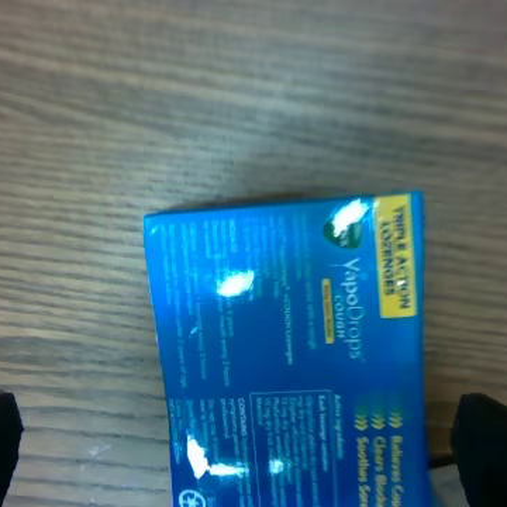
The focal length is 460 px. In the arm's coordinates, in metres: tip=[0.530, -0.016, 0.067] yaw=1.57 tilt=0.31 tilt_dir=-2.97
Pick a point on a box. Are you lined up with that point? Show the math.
Box: at (285, 280)
Spot straight below the gripper: (237, 352)
Gap right in the picture ≈ 0.013 m
Gap up in the picture ≈ 0.022 m
Picture right, in the arm's axes = (cos(yaw), sin(yaw)) = (cos(1.57), sin(1.57)) = (0.001, 1.000)
Picture up, in the arm's axes = (-sin(yaw), cos(yaw)) = (-1.000, 0.001)
Move = gap right * picture right + gap up * picture up = 0.013 * (0.001, 1.000) + 0.022 * (-1.000, 0.001) = (-0.022, 0.013) m
New position = tip + move = (0.530, -0.016) + (-0.022, 0.013) = (0.508, -0.003) m
Length of the move = sqrt((-0.022)^2 + 0.013^2) = 0.026 m
Lined up (within 0.02 m)? 0.026 >= 0.02, so no
